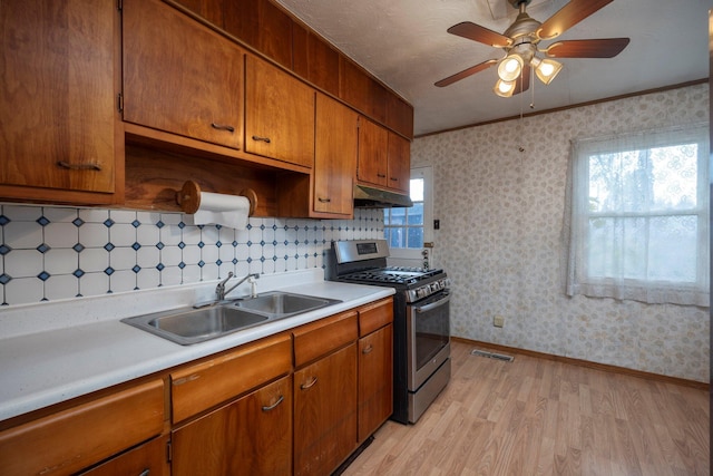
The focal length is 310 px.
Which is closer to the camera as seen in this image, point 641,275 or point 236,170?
point 236,170

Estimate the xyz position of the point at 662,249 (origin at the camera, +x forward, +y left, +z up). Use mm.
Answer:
(2496, -2428, -88)

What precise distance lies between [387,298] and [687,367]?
254 centimetres

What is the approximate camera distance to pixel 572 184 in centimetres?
284

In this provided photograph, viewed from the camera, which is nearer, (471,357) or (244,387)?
(244,387)

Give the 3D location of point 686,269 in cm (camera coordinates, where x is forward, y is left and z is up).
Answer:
(242, -255, -24)

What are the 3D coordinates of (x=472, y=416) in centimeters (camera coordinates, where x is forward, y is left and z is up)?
(213, -79, -121)

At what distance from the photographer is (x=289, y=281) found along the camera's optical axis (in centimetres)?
206

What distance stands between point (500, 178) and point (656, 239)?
4.32ft

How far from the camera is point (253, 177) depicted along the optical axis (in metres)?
1.88

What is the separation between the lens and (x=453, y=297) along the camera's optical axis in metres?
3.54

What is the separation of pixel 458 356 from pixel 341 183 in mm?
2179

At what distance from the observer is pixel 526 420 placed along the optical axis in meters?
2.08

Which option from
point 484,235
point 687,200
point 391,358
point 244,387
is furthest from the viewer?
point 484,235

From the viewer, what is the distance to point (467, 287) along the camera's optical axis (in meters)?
3.43

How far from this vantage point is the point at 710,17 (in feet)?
3.59

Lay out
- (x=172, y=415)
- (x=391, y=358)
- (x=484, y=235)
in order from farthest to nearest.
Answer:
(x=484, y=235), (x=391, y=358), (x=172, y=415)

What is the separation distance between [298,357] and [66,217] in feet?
3.44

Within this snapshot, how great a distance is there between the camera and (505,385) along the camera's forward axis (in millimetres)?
2553

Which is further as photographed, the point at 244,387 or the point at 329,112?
the point at 329,112

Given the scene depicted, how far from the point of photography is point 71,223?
47.9 inches

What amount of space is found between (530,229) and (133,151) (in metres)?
3.18

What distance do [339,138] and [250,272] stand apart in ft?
3.28
